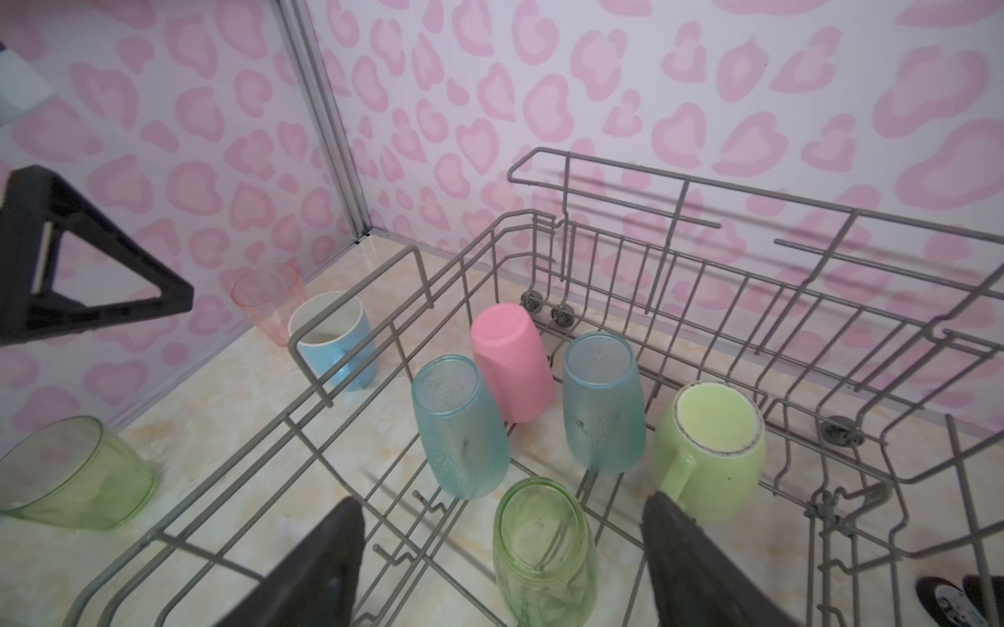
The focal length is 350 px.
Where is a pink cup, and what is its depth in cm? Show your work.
Pixel: (510, 358)
Edge pixels: (488, 308), (538, 415)
Span in pixels = sqrt((538 - 488)^2 + (415 - 308)^2) = 118 px
True span: about 12.0 cm
Depth = focal length * true span / span in pixels = 350 * 12.0 / 118 = 35.6 cm
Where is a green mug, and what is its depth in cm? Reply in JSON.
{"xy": [709, 453], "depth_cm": 24.7}
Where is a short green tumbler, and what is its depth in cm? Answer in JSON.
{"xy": [542, 538], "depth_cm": 23.1}
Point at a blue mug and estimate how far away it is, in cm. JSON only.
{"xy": [322, 349], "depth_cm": 38.2}
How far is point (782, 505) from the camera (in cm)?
35.4
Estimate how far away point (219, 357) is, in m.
0.509
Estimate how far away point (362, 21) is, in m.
0.493
